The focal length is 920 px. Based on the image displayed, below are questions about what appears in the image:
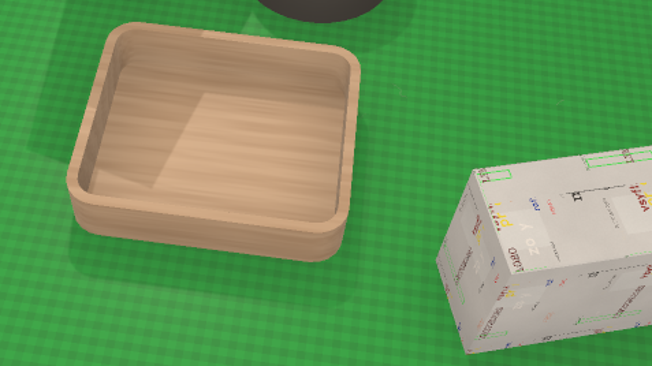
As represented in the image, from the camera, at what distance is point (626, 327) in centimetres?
51.7

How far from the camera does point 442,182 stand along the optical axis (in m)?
0.561

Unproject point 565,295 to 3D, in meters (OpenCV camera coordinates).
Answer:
(0.116, 0.055, 0.458)

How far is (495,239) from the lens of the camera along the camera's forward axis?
0.436 meters

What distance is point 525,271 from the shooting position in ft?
1.391

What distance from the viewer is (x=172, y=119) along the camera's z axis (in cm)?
56.3

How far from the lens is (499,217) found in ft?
1.436

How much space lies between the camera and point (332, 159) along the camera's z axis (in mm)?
559

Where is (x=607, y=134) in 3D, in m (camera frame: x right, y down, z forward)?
(0.177, -0.031, 0.593)

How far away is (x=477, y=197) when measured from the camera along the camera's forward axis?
1.480 ft

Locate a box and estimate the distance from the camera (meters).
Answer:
(628, 238), 0.439 meters

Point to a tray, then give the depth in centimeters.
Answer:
(218, 142), 55.7 centimeters
